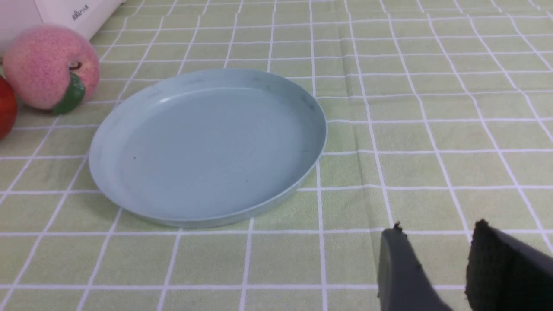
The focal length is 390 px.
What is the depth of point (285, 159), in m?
0.313
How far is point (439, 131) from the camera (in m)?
0.335
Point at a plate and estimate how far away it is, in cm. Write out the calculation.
Location: (208, 145)
Endpoints: (91, 176), (326, 121)
Size in pixels = √((326 - 91)² + (176 - 121)²) = 241 px
Physical size ≈ 18.7 cm
Depth = focal length × physical size / size in pixels = 390 × 18.7 / 241 = 30.3 cm
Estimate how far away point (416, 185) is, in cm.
29.1
